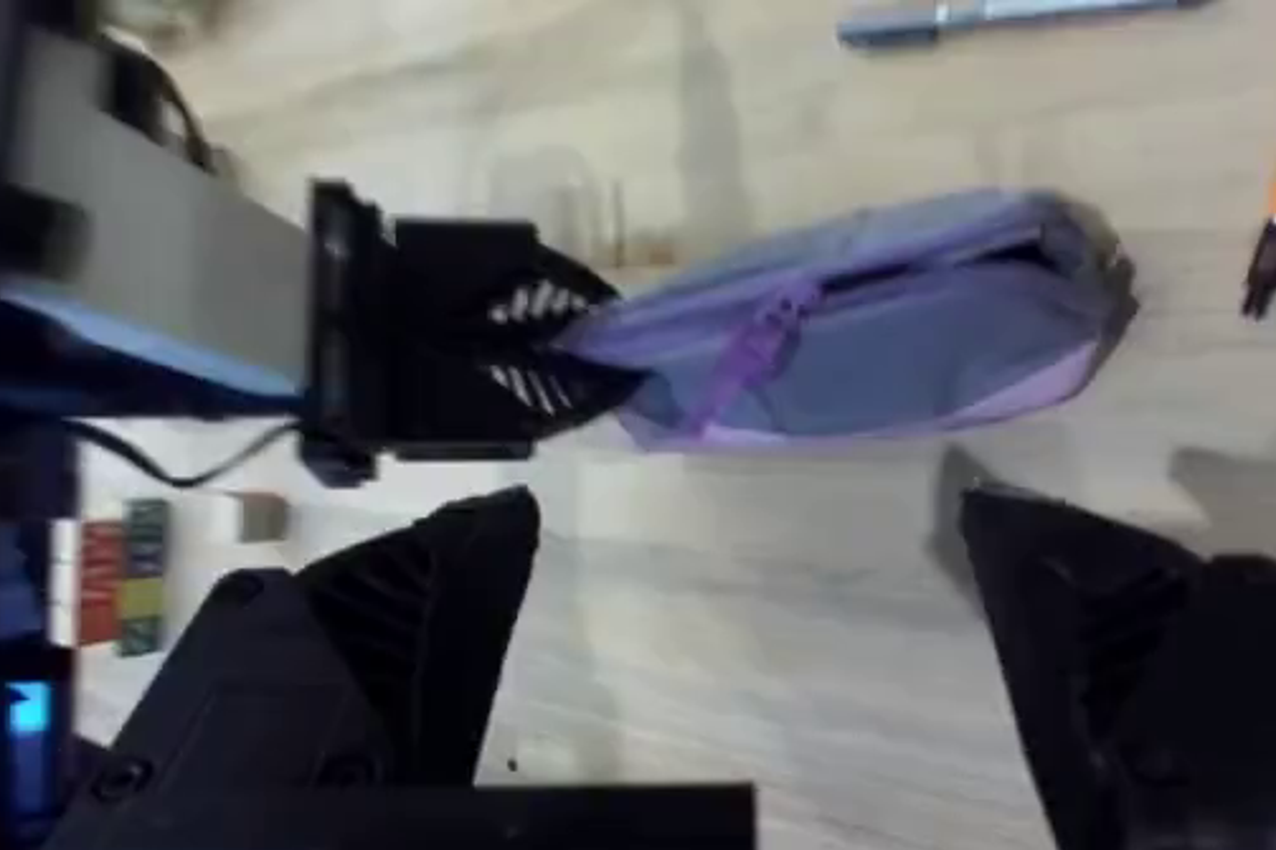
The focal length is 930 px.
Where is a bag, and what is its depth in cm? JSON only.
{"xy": [919, 318], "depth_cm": 29.5}
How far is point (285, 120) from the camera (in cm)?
63.2
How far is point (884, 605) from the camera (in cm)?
39.1
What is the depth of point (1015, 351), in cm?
31.2
